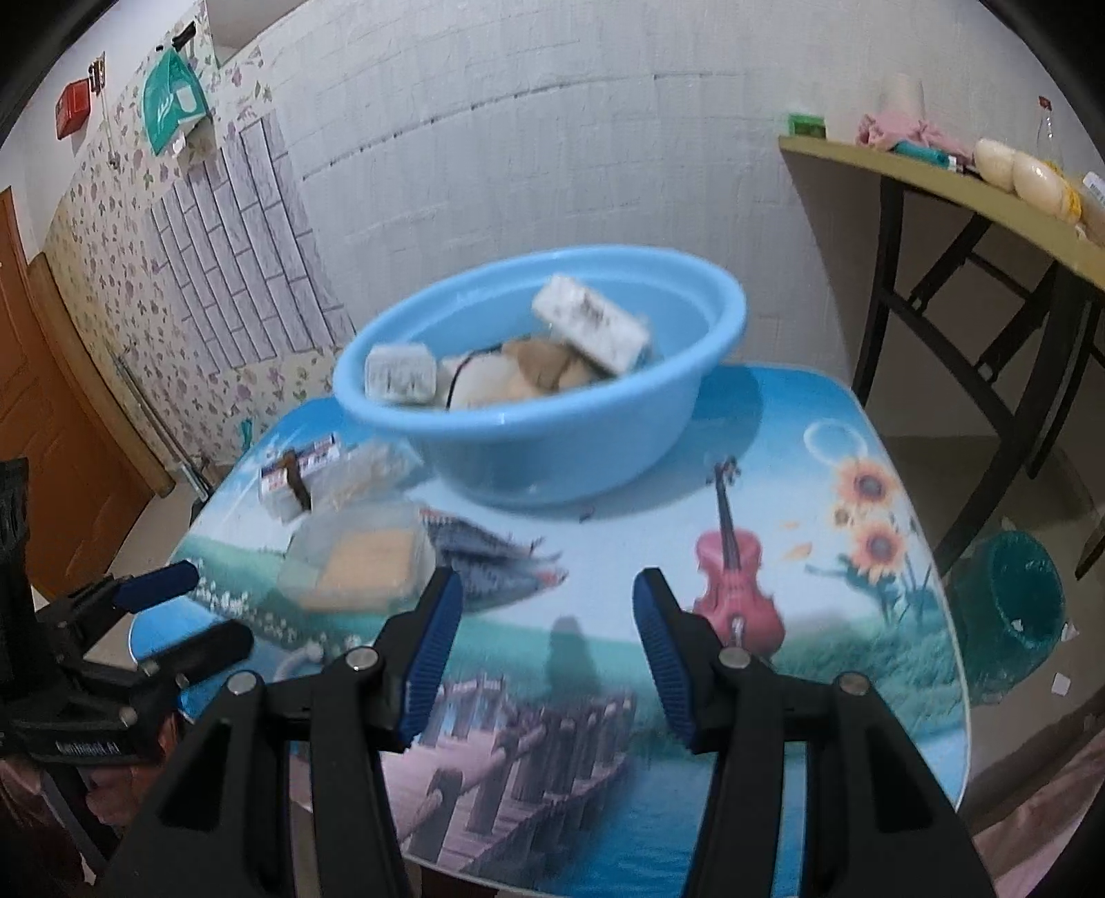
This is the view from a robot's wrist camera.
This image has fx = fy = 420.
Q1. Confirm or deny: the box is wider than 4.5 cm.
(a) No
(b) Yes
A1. a

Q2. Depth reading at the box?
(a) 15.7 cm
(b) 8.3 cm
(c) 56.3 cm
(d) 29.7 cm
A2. a

